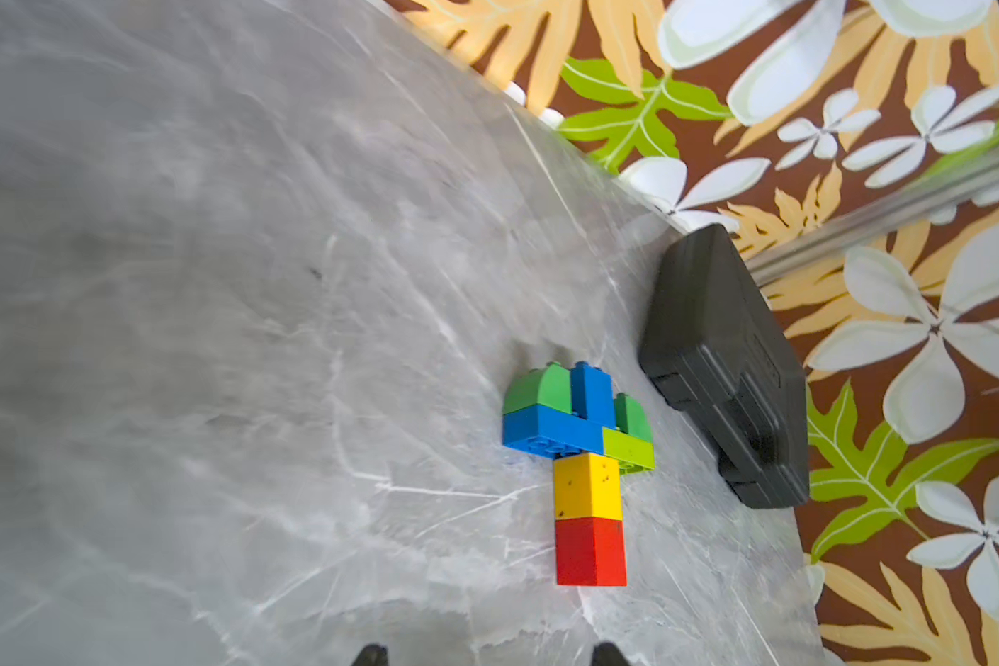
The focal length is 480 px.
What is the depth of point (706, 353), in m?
0.40
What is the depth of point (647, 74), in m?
0.43
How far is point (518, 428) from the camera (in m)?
0.29
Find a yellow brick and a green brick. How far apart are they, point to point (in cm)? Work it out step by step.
Yellow brick: pixel (587, 492), depth ≈ 30.4 cm
Green brick: pixel (545, 386), depth ≈ 29.5 cm
Offset across the image ≈ 6.9 cm
Depth offset = 30.4 - 29.5 = 0.9 cm
Straight-line distance = √(offset across the image² + depth offset²) = √(6.9² + 0.9²) = 7.0 cm
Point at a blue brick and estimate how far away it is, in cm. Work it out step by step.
Position in the image: (592, 383)
Opposite edges: (589, 365), (594, 423)
Size in the image = √((594 - 589)² + (423 - 365)²) = 58 px
Physical size ≈ 3.8 cm
Depth = focal length × physical size / size in the image = 480 × 3.8 / 58 = 31.4 cm
